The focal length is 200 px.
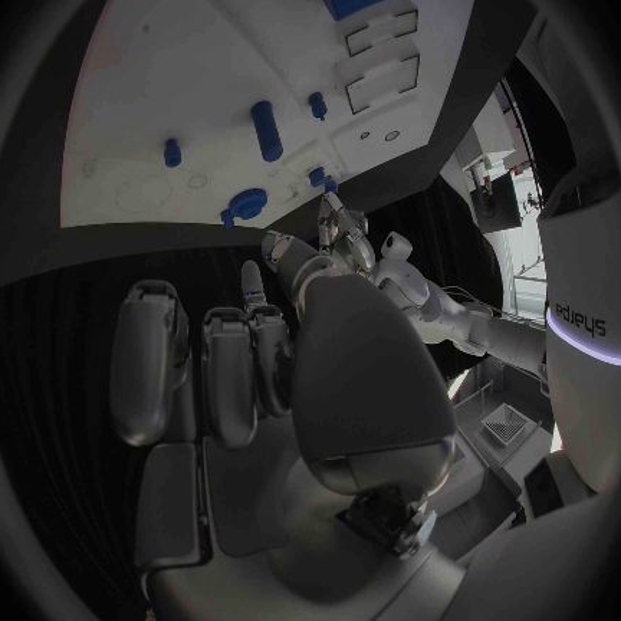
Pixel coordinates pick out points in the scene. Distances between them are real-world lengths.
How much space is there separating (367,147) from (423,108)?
0.09 meters

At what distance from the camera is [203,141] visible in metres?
0.12

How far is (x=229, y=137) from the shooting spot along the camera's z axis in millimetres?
127

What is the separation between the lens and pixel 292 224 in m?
0.52

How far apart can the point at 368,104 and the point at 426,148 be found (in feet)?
0.88

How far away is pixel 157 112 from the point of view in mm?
70

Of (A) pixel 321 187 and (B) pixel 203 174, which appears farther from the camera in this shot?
(A) pixel 321 187

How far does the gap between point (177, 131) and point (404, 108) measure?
235 millimetres

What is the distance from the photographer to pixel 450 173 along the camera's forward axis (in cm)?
125.0

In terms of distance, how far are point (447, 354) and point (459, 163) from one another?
4.393 feet

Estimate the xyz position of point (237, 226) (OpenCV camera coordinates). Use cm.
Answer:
(-15.2, -14.1, 37.1)

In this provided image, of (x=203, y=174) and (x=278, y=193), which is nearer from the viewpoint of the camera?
(x=203, y=174)

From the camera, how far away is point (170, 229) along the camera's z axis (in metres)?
0.24

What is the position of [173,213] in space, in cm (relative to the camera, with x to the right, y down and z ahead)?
(-18.3, -10.3, 20.4)

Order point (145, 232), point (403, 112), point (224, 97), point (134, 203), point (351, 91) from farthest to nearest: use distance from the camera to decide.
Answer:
1. point (145, 232)
2. point (403, 112)
3. point (134, 203)
4. point (351, 91)
5. point (224, 97)

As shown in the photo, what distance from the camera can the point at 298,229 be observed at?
1.929 ft

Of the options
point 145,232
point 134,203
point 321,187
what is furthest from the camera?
point 321,187

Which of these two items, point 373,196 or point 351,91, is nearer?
point 351,91

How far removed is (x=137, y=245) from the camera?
0.22 m

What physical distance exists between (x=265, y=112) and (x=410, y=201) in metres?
1.58

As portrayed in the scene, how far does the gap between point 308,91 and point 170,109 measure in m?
0.11

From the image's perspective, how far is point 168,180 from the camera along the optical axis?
14.6 centimetres

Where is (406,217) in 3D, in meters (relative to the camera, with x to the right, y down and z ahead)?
(0.762, -0.577, 1.352)
